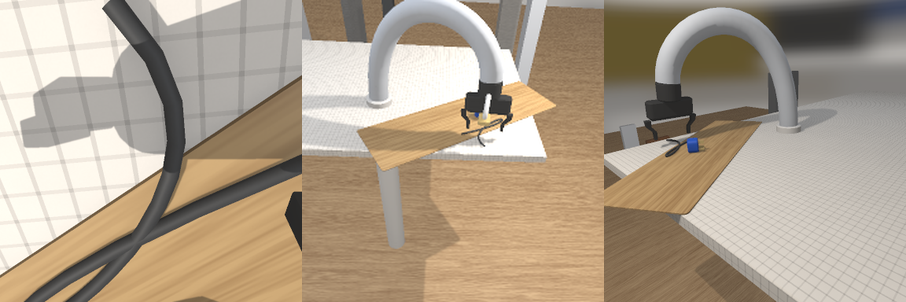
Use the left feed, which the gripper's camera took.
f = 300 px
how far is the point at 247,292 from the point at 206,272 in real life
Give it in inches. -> Roughly 1.0 inches.
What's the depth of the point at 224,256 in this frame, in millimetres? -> Roughly 133 millimetres.
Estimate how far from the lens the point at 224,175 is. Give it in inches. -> Roughly 4.4 inches.
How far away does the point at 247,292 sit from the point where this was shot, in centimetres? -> Roughly 14.5 centimetres.
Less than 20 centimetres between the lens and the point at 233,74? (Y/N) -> Y.
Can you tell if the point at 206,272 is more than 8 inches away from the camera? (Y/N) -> N.
